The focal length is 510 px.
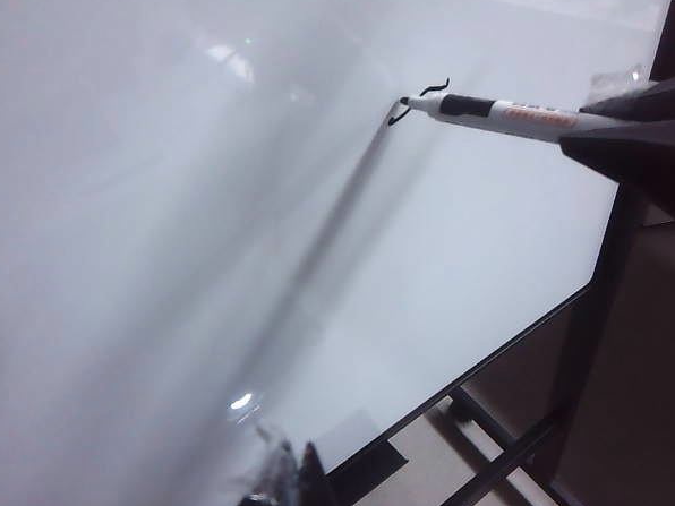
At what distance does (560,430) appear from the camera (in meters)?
0.875

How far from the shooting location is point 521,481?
40.81 inches

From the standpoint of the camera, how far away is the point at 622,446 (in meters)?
1.147

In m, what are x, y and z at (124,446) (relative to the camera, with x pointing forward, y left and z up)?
(0.312, 0.128, -0.117)

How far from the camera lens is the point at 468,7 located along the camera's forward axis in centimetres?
28.7

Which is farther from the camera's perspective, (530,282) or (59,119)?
(530,282)

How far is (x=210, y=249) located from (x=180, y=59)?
9.7cm

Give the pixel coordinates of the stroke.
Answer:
[435, 88]

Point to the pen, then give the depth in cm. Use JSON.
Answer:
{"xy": [505, 113], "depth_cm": 24.2}

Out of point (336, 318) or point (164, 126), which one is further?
point (336, 318)

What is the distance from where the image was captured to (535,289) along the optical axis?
1.763 ft

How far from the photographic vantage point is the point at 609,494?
3.550 feet

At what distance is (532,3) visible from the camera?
1.036 feet

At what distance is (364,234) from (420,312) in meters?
0.124

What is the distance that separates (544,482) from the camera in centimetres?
101.9

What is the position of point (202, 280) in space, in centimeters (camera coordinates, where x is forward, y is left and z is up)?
(28.0, 7.3, -1.5)

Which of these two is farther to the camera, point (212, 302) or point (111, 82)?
point (212, 302)

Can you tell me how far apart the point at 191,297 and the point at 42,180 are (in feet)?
0.323
